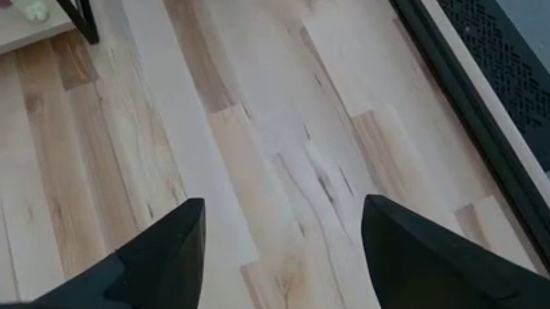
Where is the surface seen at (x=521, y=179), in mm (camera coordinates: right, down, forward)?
(218, 22, 399)

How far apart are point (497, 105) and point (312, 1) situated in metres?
0.213

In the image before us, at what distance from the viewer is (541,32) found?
1417 millimetres

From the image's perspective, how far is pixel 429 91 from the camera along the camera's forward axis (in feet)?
1.439

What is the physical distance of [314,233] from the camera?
0.399m

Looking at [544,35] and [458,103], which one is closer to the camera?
[458,103]

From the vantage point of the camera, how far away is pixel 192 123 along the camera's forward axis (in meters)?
0.429

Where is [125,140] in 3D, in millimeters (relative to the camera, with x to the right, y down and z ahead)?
(-150, -14, 423)

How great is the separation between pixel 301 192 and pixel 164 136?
0.146 m

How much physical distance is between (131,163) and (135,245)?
360 millimetres

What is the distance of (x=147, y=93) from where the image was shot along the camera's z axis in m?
0.437

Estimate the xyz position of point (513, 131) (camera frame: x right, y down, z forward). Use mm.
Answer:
(221, -22, 416)

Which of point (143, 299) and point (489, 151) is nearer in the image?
point (143, 299)

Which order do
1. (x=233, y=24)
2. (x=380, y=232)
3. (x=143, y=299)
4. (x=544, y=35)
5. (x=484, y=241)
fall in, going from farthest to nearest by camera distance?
(x=544, y=35)
(x=233, y=24)
(x=484, y=241)
(x=380, y=232)
(x=143, y=299)

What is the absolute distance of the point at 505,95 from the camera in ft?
2.450

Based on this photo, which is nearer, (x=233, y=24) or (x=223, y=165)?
(x=223, y=165)

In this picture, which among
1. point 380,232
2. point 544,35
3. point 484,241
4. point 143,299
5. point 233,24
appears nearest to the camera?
point 143,299

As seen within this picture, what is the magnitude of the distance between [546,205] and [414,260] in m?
0.377

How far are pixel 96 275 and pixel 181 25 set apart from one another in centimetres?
43.2

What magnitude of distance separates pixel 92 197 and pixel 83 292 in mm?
379

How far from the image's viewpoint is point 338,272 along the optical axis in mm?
389

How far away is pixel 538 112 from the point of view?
0.737 metres

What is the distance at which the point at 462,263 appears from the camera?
0.234 ft
